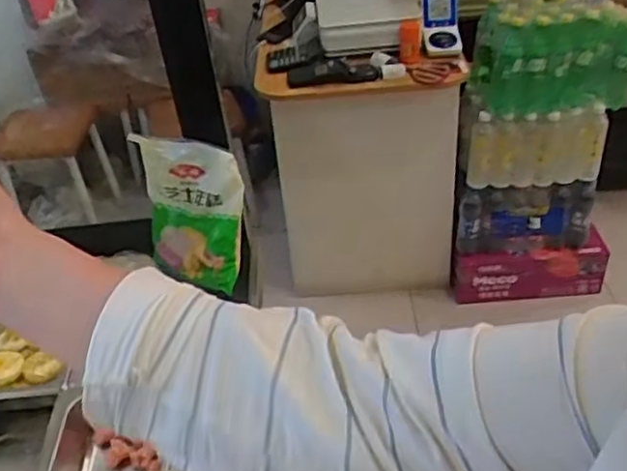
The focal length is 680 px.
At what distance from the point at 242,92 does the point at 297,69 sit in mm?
879

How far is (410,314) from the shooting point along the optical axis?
77.98 inches

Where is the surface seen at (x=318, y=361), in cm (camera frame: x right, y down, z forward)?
(0.2, 6.4, 34.6)

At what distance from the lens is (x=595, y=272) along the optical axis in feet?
6.303

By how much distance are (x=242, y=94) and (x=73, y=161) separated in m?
0.633

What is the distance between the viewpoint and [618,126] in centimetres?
202.7

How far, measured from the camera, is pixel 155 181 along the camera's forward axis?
99.1cm

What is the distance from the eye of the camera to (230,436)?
0.338 meters

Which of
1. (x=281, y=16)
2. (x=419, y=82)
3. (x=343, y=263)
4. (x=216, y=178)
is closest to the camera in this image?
(x=216, y=178)

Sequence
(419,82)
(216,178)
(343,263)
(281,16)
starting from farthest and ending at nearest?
(343,263), (281,16), (419,82), (216,178)

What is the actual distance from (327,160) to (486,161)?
0.400 meters

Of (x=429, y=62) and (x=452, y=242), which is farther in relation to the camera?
(x=452, y=242)

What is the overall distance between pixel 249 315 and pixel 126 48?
2.004 m

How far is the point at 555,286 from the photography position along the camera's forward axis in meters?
1.922

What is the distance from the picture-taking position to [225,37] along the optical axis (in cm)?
212.5

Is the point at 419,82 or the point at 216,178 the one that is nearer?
the point at 216,178

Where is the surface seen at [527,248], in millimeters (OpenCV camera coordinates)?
(585, 34, 1844)

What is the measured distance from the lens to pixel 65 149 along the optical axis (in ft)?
6.792

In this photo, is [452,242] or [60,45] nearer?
[452,242]

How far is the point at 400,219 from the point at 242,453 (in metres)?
1.541

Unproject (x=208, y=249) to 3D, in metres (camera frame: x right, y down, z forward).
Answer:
(-0.152, 0.020, 0.976)

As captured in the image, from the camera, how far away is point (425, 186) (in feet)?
5.814

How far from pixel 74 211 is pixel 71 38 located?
59.5 centimetres
